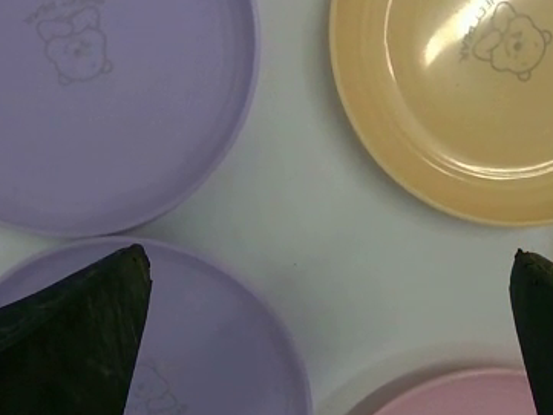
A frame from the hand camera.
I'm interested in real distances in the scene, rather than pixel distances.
The straight-line distance between pixel (147, 170) and pixel (120, 267) is 20 cm.
Seen from the camera, the lilac plates @ (57, 29) lie at a depth of 33 cm.
The camera is separated from pixel (547, 238) by 32 cm.
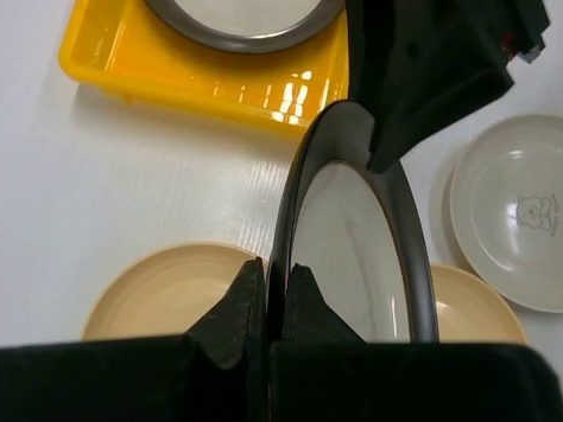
The straight-line distance between the bin @ (165, 64) and pixel (422, 327) is 35 cm.
Seen from the camera, pixel (422, 327) lies at a depth of 27 cm.
The camera is separated from the bin @ (165, 64) by 47 cm.
